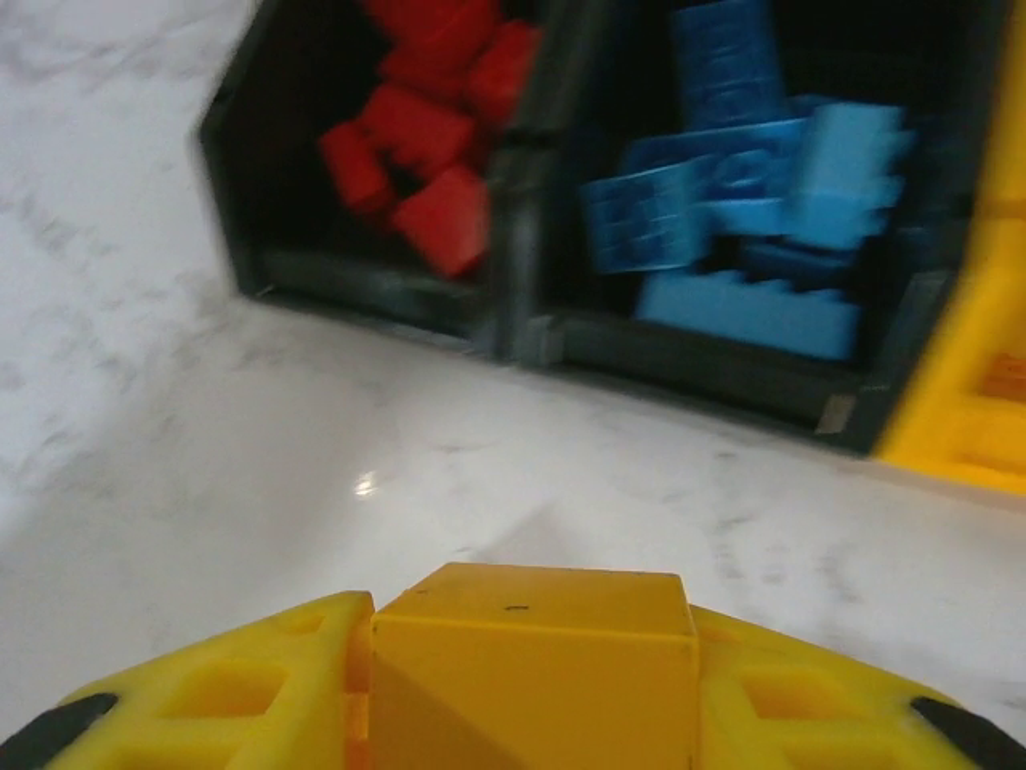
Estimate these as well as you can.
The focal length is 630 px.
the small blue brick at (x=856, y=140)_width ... 1.2 inches.
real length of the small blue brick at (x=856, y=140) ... 1.7 inches.
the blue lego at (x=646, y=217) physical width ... 1.5 inches.
